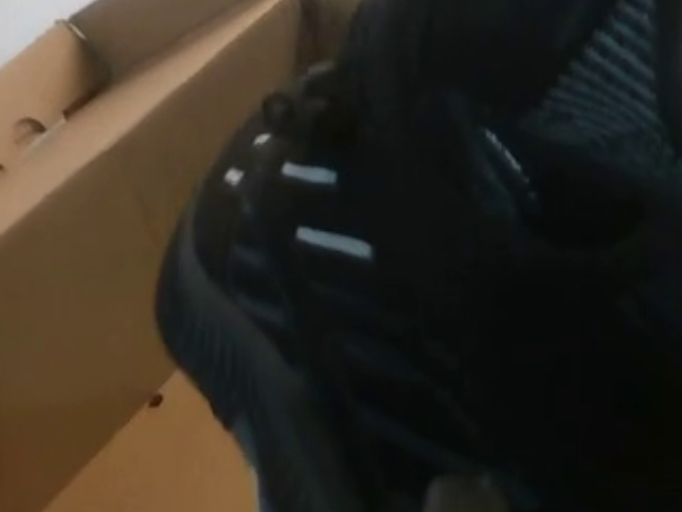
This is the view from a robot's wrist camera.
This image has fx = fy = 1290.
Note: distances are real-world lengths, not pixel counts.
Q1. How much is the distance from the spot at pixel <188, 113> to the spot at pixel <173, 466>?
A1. Approximately 0.152 metres.

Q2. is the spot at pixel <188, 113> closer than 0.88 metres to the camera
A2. Yes.

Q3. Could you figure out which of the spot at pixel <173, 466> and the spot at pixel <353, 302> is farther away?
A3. The spot at pixel <173, 466>.

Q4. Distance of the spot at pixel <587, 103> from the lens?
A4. Approximately 0.230 metres.

